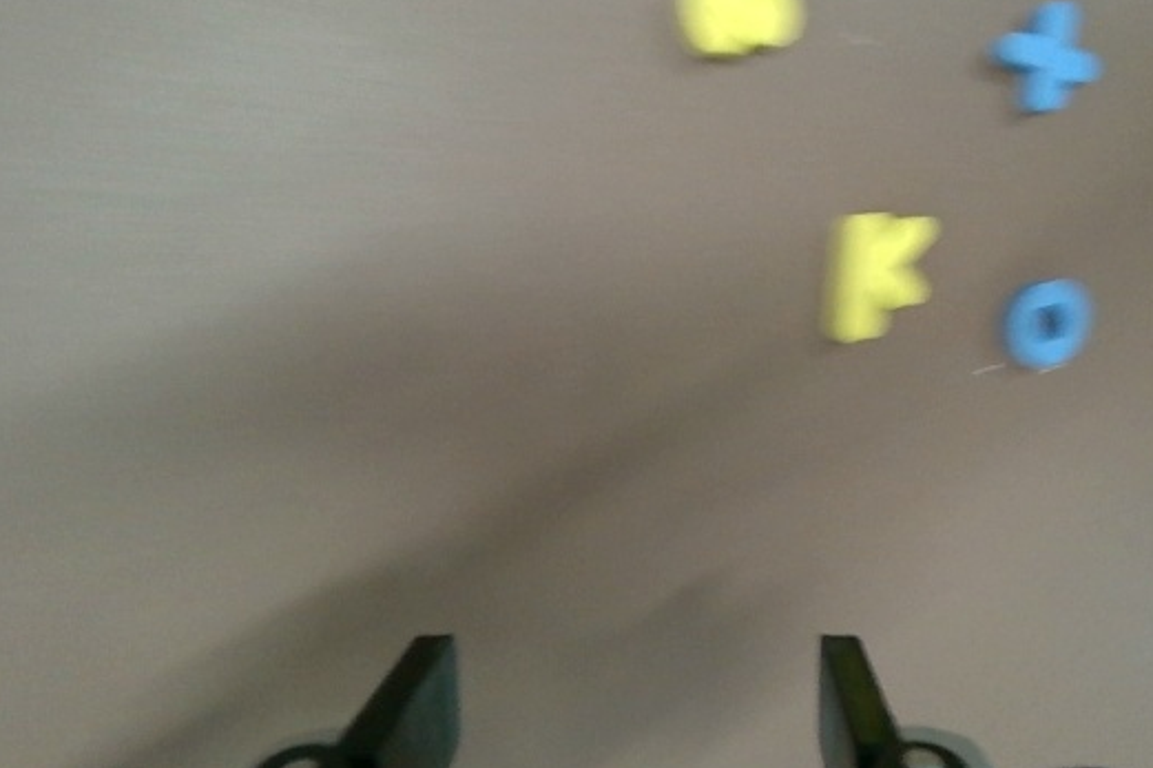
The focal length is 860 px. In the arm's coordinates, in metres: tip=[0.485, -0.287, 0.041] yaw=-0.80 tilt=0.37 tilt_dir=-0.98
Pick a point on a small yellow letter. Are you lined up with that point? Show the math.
Small yellow letter: at (873, 282)
Spot straight below the gripper: (576, 574)
Error right in the picture ≈ 0.081 m
Error up in the picture ≈ 0.069 m
Picture right, in the arm's axes = (cos(yaw), sin(yaw)) = (cos(-0.80), sin(-0.80)) = (0.697, -0.717)
Picture up, in the arm's axes = (-sin(yaw), cos(yaw)) = (0.717, 0.697)
Move = error right · picture right + error up · picture up = 0.081 · (0.697, -0.717) + 0.069 · (0.717, 0.697) = (0.106, -0.010) m
Target = tip + move = (0.485, -0.287) + (0.106, -0.010) = (0.591, -0.297) m
Distance to move = √(0.106² + (-0.010)²) = 0.106 m
Lined up (within 0.02 m)? 0.106 ≥ 0.02, so no
